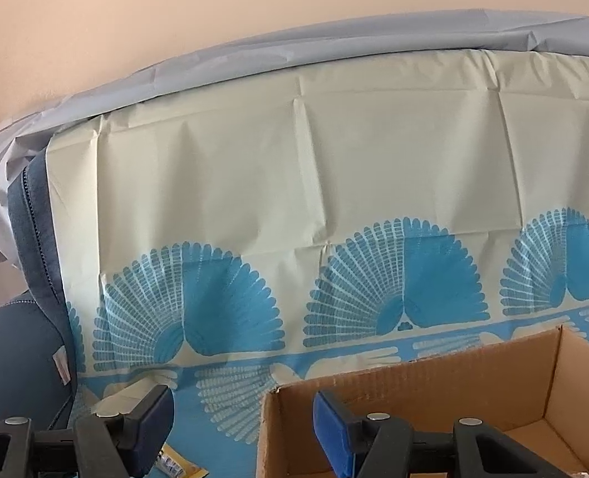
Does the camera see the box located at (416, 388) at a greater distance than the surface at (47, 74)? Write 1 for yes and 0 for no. 0
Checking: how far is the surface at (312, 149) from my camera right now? 22.1 in.
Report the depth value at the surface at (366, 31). 24.8 in.
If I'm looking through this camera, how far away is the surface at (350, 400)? 12.3 in.
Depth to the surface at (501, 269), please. 22.4 in.
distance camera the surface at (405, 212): 22.0 in.
